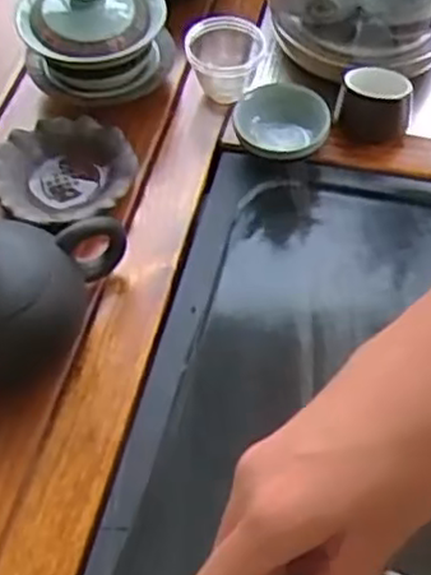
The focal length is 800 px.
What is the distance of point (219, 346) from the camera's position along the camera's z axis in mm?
475

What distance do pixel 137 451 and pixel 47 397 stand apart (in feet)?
0.195

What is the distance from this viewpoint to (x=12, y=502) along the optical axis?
0.421 metres

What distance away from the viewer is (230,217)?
1.734ft

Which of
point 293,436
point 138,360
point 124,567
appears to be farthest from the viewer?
point 138,360

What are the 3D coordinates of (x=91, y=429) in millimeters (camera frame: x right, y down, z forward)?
(-67, 77, 444)

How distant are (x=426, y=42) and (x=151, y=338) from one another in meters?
0.288

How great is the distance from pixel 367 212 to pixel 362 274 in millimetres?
50

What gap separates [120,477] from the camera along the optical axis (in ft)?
1.421

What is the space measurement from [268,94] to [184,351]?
193 mm

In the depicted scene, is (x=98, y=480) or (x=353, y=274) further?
(x=353, y=274)

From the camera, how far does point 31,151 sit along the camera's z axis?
54.3 cm

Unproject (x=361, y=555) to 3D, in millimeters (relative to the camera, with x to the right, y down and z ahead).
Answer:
(53, 97, 286)

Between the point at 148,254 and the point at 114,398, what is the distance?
0.327ft

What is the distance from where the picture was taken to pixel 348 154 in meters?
0.556

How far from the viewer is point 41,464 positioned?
0.434 m

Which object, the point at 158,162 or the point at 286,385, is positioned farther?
the point at 158,162

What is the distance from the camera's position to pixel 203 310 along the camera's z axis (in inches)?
19.13

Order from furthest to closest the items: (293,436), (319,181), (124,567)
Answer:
(319,181) → (124,567) → (293,436)

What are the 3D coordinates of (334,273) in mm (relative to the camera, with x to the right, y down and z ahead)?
(76, -9, 505)

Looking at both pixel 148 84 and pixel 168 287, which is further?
pixel 148 84

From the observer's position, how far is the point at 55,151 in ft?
1.801

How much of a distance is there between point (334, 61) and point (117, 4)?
0.159m
